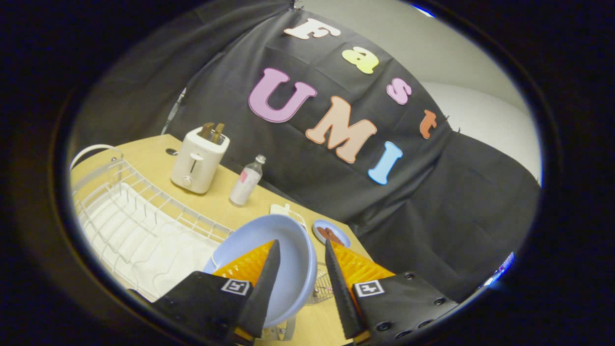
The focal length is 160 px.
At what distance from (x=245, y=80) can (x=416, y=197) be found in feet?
4.918

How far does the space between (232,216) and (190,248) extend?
0.703ft

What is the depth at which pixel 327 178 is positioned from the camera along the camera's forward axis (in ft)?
3.056

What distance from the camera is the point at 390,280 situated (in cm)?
5.8

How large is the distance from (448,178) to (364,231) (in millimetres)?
862

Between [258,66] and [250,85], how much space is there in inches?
6.04

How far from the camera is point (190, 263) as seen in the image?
0.630ft

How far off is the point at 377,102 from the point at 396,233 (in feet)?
3.545

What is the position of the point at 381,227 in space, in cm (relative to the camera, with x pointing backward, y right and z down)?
(-111.9, 59.5, 49.5)

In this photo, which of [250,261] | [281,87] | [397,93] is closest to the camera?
[250,261]

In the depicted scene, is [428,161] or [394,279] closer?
[394,279]

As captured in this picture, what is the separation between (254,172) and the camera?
0.475 m

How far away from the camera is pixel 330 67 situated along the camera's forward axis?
29.82 inches

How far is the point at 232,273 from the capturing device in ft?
0.257

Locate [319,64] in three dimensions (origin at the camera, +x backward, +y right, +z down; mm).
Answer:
(-739, 65, -744)

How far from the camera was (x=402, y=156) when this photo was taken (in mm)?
1007

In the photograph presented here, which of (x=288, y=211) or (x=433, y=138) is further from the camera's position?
(x=433, y=138)

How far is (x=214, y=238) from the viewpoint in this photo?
0.985ft

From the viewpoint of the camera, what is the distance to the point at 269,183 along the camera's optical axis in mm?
880

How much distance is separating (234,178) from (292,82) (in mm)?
651

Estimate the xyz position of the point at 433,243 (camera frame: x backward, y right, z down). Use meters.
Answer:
(-0.761, 0.899, 0.563)

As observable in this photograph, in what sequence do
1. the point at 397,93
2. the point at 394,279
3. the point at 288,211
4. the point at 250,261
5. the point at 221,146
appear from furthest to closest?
1. the point at 397,93
2. the point at 288,211
3. the point at 221,146
4. the point at 250,261
5. the point at 394,279
